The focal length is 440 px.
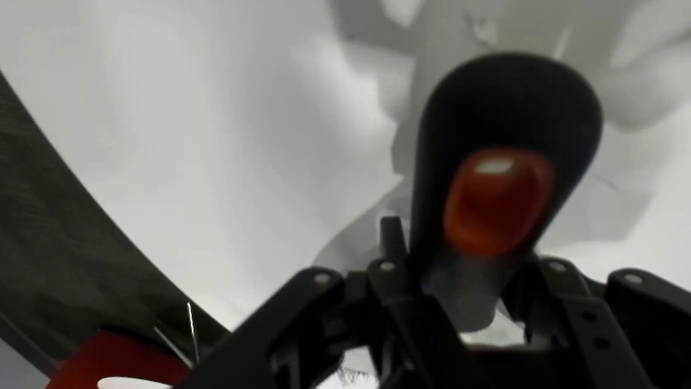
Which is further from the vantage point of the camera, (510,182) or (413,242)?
(413,242)

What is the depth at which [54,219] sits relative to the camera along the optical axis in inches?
61.91

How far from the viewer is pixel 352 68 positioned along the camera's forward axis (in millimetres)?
154

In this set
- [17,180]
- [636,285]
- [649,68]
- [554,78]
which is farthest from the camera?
[17,180]

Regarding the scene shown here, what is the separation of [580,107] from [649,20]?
67 mm

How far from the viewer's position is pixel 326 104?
16.7cm

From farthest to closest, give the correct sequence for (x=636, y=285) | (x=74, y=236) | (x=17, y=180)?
(x=74, y=236) → (x=17, y=180) → (x=636, y=285)

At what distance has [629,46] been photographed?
0.129 meters

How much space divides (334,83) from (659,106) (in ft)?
0.355

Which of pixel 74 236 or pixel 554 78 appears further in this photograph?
pixel 74 236

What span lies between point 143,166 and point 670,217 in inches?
9.12

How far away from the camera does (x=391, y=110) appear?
0.163m

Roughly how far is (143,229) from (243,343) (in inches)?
7.30

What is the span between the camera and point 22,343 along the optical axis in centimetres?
249.2

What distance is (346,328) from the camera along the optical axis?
4.67 inches

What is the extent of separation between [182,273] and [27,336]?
2.748 meters

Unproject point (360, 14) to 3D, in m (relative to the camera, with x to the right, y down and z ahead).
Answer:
(0.005, -0.057, 0.140)

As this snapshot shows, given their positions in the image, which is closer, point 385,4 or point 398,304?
point 398,304

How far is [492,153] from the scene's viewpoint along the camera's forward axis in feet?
0.285

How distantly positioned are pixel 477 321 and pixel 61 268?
6.800 feet

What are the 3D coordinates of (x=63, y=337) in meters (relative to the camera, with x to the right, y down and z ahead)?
(-1.487, 0.754, 2.395)

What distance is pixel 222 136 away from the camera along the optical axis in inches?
7.49

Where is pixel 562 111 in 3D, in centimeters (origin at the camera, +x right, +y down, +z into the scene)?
(4.1, -1.6, 8.2)
